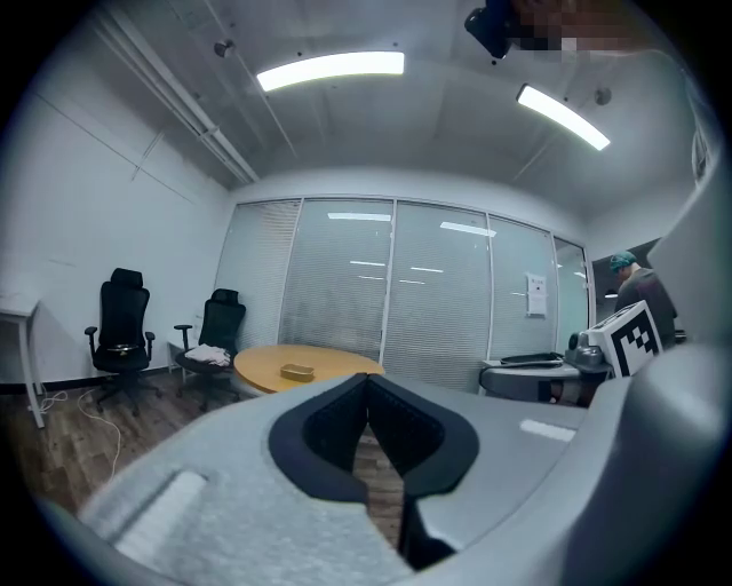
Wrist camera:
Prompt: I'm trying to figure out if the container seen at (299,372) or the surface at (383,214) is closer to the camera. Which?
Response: container seen at (299,372)

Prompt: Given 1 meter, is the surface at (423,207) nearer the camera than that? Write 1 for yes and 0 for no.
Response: 0

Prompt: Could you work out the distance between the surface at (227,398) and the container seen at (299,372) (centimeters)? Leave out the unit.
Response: 134.1

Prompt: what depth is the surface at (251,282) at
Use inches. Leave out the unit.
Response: 71.9

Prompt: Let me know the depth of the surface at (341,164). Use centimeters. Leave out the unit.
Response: 195.1

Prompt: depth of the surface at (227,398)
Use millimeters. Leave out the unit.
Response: 1321

